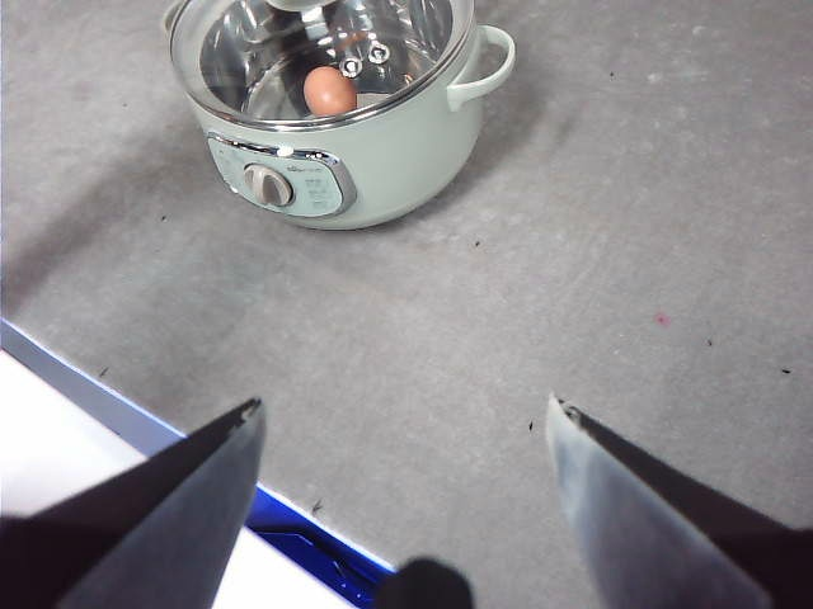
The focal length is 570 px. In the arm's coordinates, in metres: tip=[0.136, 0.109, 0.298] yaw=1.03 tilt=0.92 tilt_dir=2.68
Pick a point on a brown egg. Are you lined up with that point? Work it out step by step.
Brown egg: at (328, 91)
Going straight down, the gripper lands at: (451, 558)
Gap right in the image: about -0.095 m
Gap up in the image: about 0.358 m
Image right, in the arm's axes = (cos(yaw), sin(yaw)) = (cos(1.03), sin(1.03)) = (0.515, 0.857)
Image up, in the arm's axes = (-sin(yaw), cos(yaw)) = (-0.857, 0.515)
Move = gap right * image right + gap up * image up = -0.095 * (0.515, 0.857) + 0.358 * (-0.857, 0.515) = (-0.356, 0.103) m
New position = tip + move = (0.136, 0.109) + (-0.356, 0.103) = (-0.220, 0.212) m
Length of the move = sqrt((-0.356)^2 + 0.103^2) = 0.371 m
Lined up (within 0.02 m)? 0.371 >= 0.02, so no
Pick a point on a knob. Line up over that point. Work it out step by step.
Knob: at (267, 183)
Going straight down, the gripper lands at: (451, 558)
Gap right in the image: about -0.134 m
Gap up in the image: about 0.261 m
Image right, in the arm's axes = (cos(yaw), sin(yaw)) = (cos(1.03), sin(1.03)) = (0.515, 0.857)
Image up, in the arm's axes = (-sin(yaw), cos(yaw)) = (-0.857, 0.515)
Move = gap right * image right + gap up * image up = -0.134 * (0.515, 0.857) + 0.261 * (-0.857, 0.515) = (-0.293, 0.020) m
New position = tip + move = (0.136, 0.109) + (-0.293, 0.020) = (-0.157, 0.129) m
Length of the move = sqrt((-0.293)^2 + 0.020^2) = 0.294 m
Lined up already (within 0.02 m)? 0.294 >= 0.02, so no
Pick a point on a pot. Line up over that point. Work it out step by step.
Pot: at (357, 165)
Going straight down, the gripper lands at: (451, 558)
Gap right in the image: about -0.064 m
Gap up in the image: about 0.267 m
Image right, in the arm's axes = (cos(yaw), sin(yaw)) = (cos(1.03), sin(1.03)) = (0.515, 0.857)
Image up, in the arm's axes = (-sin(yaw), cos(yaw)) = (-0.857, 0.515)
Move = gap right * image right + gap up * image up = -0.064 * (0.515, 0.857) + 0.267 * (-0.857, 0.515) = (-0.262, 0.083) m
New position = tip + move = (0.136, 0.109) + (-0.262, 0.083) = (-0.126, 0.192) m
Length of the move = sqrt((-0.262)^2 + 0.083^2) = 0.275 m
Lined up already (within 0.02 m)? 0.275 >= 0.02, so no
